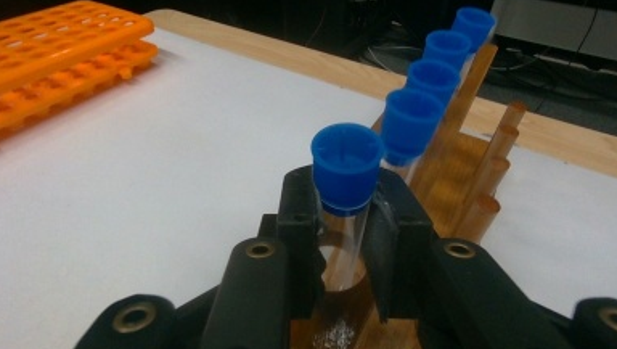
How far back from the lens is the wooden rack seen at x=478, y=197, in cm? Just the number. 14
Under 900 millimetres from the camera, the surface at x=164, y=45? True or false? true
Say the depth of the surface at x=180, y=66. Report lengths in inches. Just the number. 15
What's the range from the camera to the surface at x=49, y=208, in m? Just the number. 0.23
